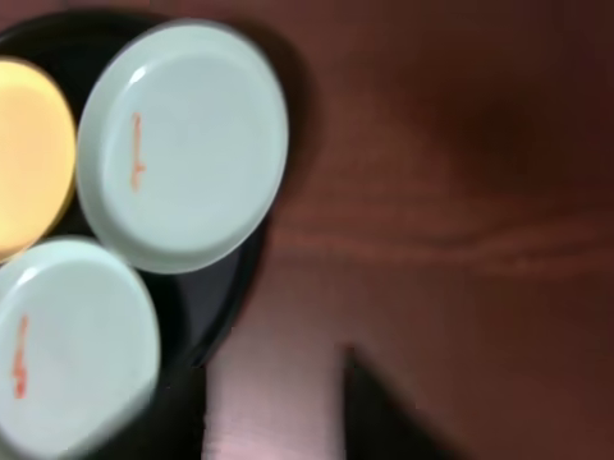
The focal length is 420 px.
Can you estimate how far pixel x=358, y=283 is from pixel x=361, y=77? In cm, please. About 15.9 cm
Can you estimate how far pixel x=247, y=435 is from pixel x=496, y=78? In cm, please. About 32.1 cm
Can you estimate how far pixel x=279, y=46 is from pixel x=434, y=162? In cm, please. About 15.6 cm
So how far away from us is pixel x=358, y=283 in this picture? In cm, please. About 31.0 cm
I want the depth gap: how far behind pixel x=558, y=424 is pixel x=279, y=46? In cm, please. About 5.4 cm
